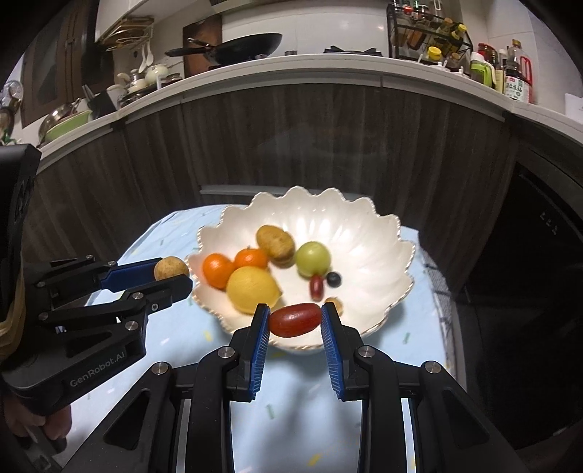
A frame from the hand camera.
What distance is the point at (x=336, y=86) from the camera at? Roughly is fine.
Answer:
Approximately 426 mm
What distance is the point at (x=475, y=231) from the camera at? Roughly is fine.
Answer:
Approximately 540 mm
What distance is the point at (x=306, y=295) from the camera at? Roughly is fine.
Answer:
Approximately 283 mm
